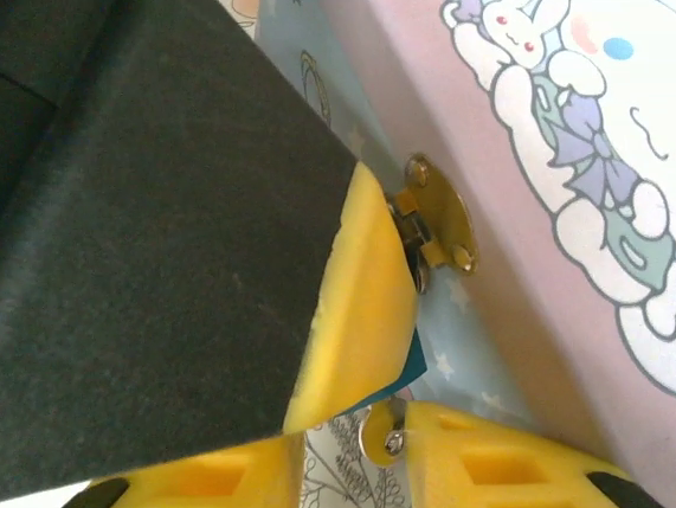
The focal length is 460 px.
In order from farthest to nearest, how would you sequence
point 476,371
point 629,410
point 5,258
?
point 476,371 → point 629,410 → point 5,258

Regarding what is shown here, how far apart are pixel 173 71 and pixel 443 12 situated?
49 mm

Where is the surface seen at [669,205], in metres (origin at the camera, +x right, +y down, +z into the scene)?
(0.056, -0.008, 0.075)

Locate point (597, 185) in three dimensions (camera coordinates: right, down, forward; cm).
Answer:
(4.2, -1.1, 7.3)

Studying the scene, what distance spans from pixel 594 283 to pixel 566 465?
2.7 centimetres

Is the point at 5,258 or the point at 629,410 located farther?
the point at 629,410

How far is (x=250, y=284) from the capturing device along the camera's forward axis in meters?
0.052

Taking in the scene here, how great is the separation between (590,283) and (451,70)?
4.0cm

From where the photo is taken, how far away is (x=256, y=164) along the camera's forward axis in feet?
0.174

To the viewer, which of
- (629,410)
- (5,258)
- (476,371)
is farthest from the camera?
(476,371)

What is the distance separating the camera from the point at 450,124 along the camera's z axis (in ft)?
0.237

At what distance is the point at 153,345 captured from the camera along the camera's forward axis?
46 millimetres

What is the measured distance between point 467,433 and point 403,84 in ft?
0.191

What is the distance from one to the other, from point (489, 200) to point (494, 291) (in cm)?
1.5

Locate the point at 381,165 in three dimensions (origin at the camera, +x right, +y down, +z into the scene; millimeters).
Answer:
(9, -18, 91)

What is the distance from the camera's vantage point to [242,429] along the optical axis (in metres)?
0.050

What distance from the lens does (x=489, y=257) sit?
0.073 m

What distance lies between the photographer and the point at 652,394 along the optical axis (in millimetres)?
66

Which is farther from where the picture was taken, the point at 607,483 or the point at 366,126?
the point at 366,126

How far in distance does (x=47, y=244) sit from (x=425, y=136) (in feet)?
0.183

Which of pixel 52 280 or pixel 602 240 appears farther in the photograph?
pixel 602 240

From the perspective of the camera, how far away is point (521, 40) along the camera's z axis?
0.078 m

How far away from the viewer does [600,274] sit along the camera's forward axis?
0.226 feet
